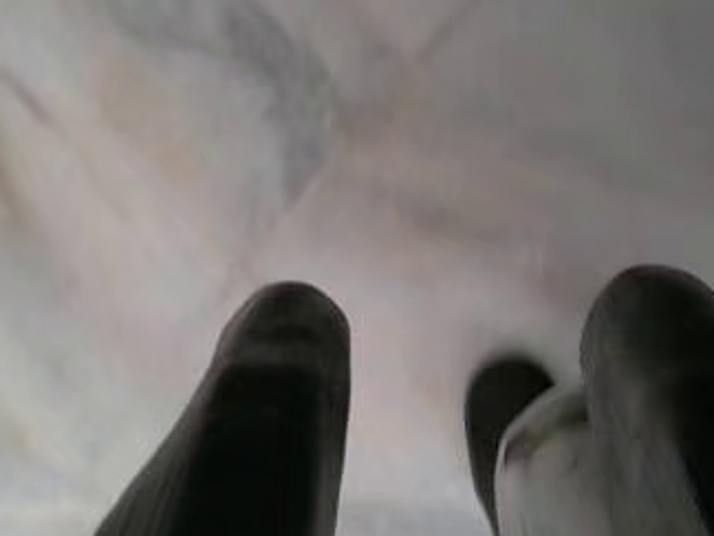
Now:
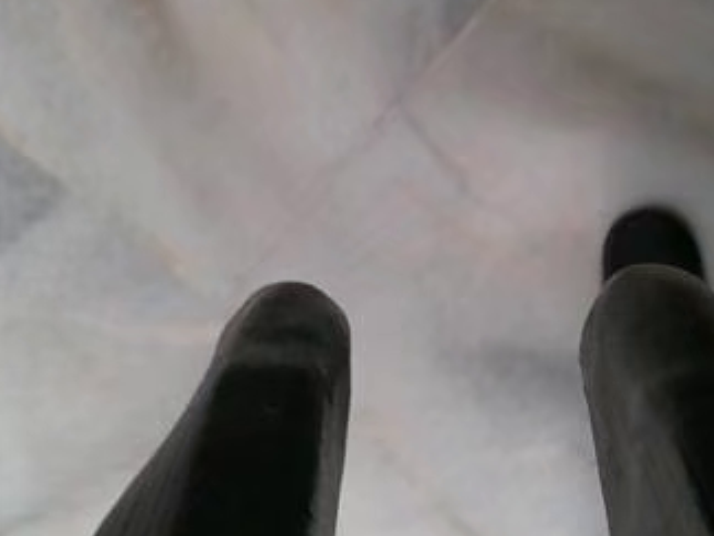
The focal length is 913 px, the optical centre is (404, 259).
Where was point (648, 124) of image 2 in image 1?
[491, 275]
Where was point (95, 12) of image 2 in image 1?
out of view
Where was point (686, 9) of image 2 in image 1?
[518, 163]
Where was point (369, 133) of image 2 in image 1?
[217, 299]
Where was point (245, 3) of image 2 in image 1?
[90, 178]
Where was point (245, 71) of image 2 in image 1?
[92, 244]
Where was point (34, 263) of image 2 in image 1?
out of view
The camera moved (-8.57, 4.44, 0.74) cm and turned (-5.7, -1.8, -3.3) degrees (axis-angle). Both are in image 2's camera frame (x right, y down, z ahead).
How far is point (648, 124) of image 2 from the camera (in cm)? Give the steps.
Same point in image 1: (491, 275)
Lens distortion: small
Corrected for the turn = (491, 275) rotated by (5.7, 1.8, 3.3) degrees = (522, 190)
Shift in x = 522 − 648 = -126 px
Pixels from centre = 522 − 404 = 118 px
Depth = (focal length × move right − pixels from centre × move ahead) ÷ shift = (913 × (-8.57) − 118 × 0.74) ÷ (-126) = (-7824.41 − 87.32) ÷ (-126) = -7911.73 ÷ (-126) = 62.8 cm
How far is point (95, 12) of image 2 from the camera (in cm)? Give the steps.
Same point in image 1: out of view, so can't triangulate
Estimated depth ≈ 63.8 cm
